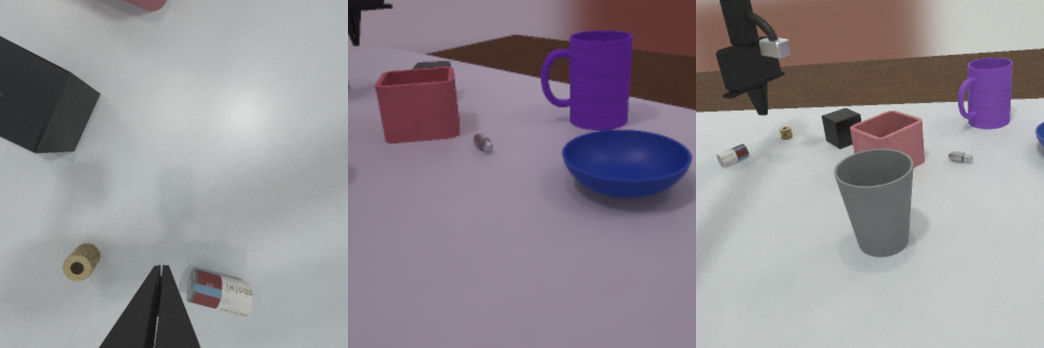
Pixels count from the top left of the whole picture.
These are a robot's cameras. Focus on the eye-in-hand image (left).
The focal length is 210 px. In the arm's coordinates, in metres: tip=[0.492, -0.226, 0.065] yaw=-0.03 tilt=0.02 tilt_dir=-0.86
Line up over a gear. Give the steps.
Gear: pixel (83, 256)
Where the gripper would land: (167, 223)
Error right in the image ≈ -0.067 m
Error up in the image ≈ -0.017 m
Image right, in the arm's axes = (cos(yaw), sin(yaw)) = (cos(-0.03), sin(-0.03)) = (1.000, -0.030)
Image up, in the arm's axes = (-sin(yaw), cos(yaw)) = (0.030, 1.000)
Move = error right * image right + error up * image up = -0.067 * (1.000, -0.030) + (-0.017) * (0.030, 1.000) = (-0.068, -0.015) m
New position = tip + move = (0.492, -0.226) + (-0.068, -0.015) = (0.424, -0.241) m
Distance to move = sqrt((-0.068)^2 + (-0.015)^2) = 0.070 m
Lined up to begin with (within 0.02 m)? 0.070 >= 0.02, so no
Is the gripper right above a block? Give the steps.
Block: pixel (23, 97)
Where the gripper would land: (167, 223)
Error right in the image ≈ -0.079 m
Error up in the image ≈ 0.098 m
Image right, in the arm's axes = (cos(yaw), sin(yaw)) = (cos(-0.03), sin(-0.03)) = (1.000, -0.030)
Image up, in the arm's axes = (-sin(yaw), cos(yaw)) = (0.030, 1.000)
Move = error right * image right + error up * image up = -0.079 * (1.000, -0.030) + 0.098 * (0.030, 1.000) = (-0.076, 0.100) m
New position = tip + move = (0.492, -0.226) + (-0.076, 0.100) = (0.416, -0.126) m
Distance to move = sqrt((-0.076)^2 + 0.100^2) = 0.126 m
Lined up (within 0.02 m)? 0.126 >= 0.02, so no
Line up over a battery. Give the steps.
Battery: pixel (220, 292)
Where the gripper would land: (167, 223)
Error right in the image ≈ 0.041 m
Error up in the image ≈ -0.049 m
Image right, in the arm's axes = (cos(yaw), sin(yaw)) = (cos(-0.03), sin(-0.03)) = (1.000, -0.030)
Image up, in the arm's axes = (-sin(yaw), cos(yaw)) = (0.030, 1.000)
Move = error right * image right + error up * image up = 0.041 * (1.000, -0.030) + (-0.049) * (0.030, 1.000) = (0.040, -0.050) m
New position = tip + move = (0.492, -0.226) + (0.040, -0.050) = (0.532, -0.276) m
Distance to move = sqrt(0.040^2 + (-0.050)^2) = 0.064 m
Lined up to begin with (within 0.02 m)? 0.064 >= 0.02, so no
